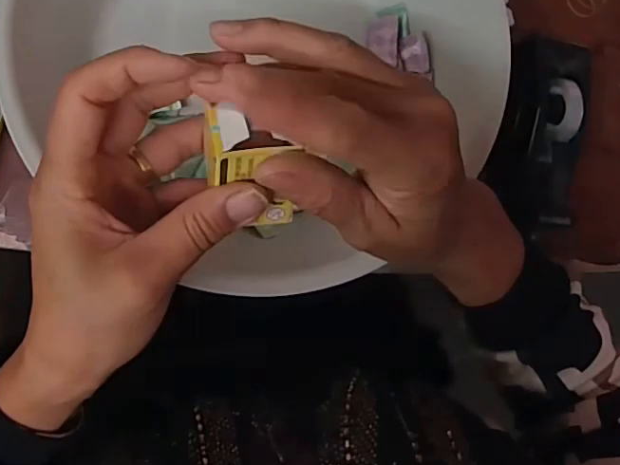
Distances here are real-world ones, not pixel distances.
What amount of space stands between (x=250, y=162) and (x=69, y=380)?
4.74 inches

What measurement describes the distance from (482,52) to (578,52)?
0.120 m

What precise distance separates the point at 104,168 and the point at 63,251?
40mm

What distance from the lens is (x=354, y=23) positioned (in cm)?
44.1

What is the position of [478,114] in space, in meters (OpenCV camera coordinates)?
(0.111, -0.073, 0.363)

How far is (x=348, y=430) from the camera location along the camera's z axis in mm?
275

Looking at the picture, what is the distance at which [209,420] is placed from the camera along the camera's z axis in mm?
289

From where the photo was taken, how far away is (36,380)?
22.9 cm

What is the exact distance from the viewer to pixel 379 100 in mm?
218

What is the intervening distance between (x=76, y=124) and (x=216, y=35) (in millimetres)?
69

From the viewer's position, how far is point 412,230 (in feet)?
0.791

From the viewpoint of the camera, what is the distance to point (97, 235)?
0.685 feet

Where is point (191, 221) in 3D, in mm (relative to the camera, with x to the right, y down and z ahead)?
(-45, -4, 221)

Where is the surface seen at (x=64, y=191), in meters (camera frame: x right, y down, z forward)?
(-0.091, -0.014, 0.204)

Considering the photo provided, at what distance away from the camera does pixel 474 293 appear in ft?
0.994

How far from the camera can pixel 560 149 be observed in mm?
414
